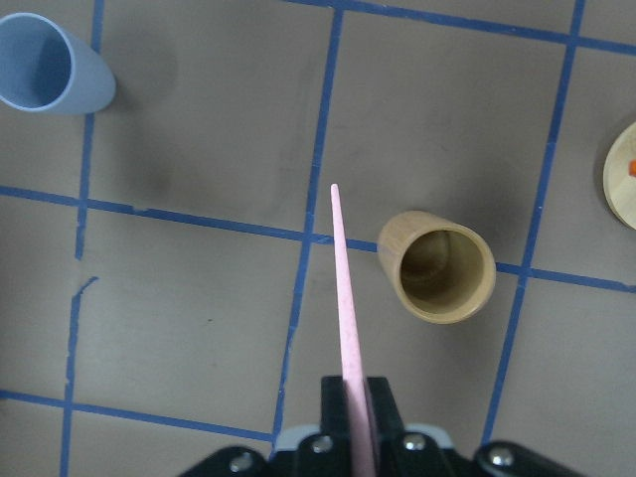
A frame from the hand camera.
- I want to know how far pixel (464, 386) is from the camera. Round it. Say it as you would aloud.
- twenty inches
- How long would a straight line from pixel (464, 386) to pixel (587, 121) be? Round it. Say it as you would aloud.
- twelve inches
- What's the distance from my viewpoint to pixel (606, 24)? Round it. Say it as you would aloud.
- eighteen inches
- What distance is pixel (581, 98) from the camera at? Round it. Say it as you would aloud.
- eighteen inches
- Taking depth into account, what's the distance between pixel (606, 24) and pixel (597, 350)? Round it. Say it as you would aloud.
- thirteen inches
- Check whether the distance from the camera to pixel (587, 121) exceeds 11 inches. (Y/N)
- Y
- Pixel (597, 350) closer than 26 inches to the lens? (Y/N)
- Y
